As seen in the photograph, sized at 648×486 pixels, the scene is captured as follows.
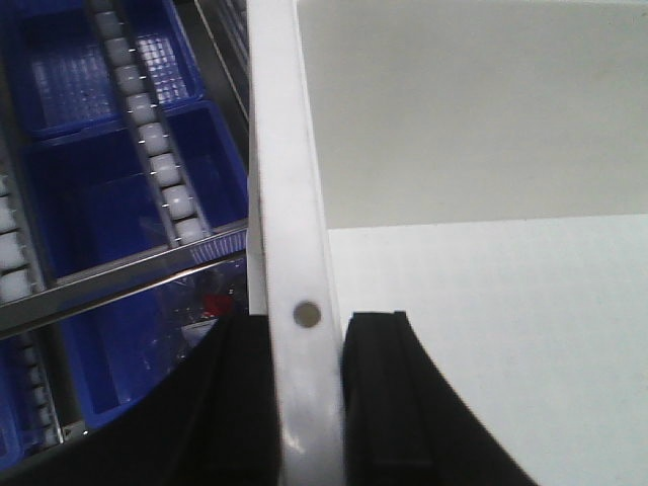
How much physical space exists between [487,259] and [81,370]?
2.108ft

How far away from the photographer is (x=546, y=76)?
0.257 metres

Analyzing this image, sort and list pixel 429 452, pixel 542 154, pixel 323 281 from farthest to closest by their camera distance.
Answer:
1. pixel 542 154
2. pixel 323 281
3. pixel 429 452

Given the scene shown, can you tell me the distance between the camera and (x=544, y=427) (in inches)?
12.35

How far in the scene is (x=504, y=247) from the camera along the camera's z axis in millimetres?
373

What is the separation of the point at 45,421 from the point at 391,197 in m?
0.734

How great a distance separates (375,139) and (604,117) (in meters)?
0.132

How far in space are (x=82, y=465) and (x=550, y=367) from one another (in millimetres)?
331

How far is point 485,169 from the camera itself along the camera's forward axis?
0.322 metres

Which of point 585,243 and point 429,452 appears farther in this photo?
point 585,243

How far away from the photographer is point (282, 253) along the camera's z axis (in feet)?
0.349

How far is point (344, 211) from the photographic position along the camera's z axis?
35.0 centimetres

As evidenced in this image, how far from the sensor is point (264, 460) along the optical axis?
7.4cm

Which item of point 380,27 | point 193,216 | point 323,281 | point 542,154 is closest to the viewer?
point 323,281

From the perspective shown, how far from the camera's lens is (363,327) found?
10.0cm

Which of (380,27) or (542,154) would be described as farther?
(542,154)

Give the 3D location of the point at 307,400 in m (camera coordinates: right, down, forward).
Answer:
(-0.001, 0.032, 0.091)

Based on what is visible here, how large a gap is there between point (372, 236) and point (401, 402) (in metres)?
0.289

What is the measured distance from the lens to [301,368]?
9.3cm

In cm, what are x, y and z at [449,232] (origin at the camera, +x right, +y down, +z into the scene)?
(10.2, 0.8, 37.4)

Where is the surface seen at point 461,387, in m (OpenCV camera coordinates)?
(0.094, 0.105, 0.321)

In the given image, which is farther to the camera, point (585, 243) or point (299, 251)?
point (585, 243)
